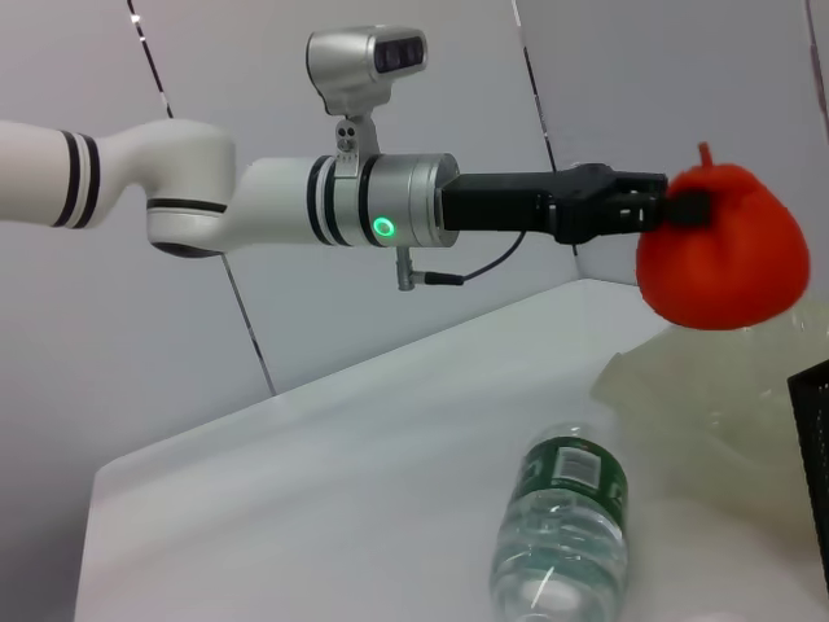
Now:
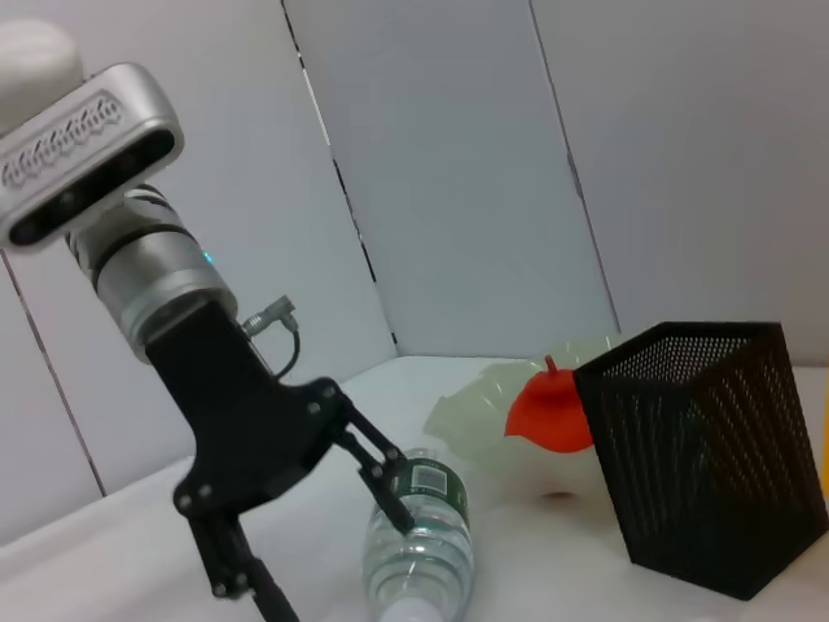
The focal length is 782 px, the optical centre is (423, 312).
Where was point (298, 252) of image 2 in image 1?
[480, 158]
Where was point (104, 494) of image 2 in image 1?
[276, 392]
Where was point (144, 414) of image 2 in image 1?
[316, 319]
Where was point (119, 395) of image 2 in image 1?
[293, 299]
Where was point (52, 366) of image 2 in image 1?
[231, 265]
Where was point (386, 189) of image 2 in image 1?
[583, 92]
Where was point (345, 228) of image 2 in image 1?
[533, 133]
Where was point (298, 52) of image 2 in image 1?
out of view
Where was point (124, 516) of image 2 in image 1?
[289, 422]
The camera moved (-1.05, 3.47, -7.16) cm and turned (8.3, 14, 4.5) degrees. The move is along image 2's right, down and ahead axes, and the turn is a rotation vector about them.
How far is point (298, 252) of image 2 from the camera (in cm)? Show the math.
Same point in image 1: (480, 158)
Lens distortion: small
With the camera's turn undone = (480, 158) rotated by (-8.3, -14, -4.5) degrees = (280, 276)
Disparity in y = 276 - 252 = 24 px
Pixels from centre = 276 - 312 = -36 px
Depth = (focal length * move down - pixels from centre * move ahead) / disparity = (782 * 3.47 - (-36) * (-7.16)) / 24 = (2713.54 - 257.76) / 24 = 2455.78 / 24 = 102.3 cm
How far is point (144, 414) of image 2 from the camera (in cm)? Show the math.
Same point in image 1: (316, 319)
Lens distortion: small
With the camera's turn undone = (316, 319) rotated by (-8.3, -14, -4.5) degrees = (113, 455)
Disparity in y = 455 - 414 = 41 px
Pixels from centre = 455 - 312 = 143 px
Depth = (focal length * move down - pixels from centre * move ahead) / disparity = (782 * 3.47 - 143 * (-7.16)) / 41 = (2713.54 - (-1023.88)) / 41 = 3737.42 / 41 = 91.2 cm
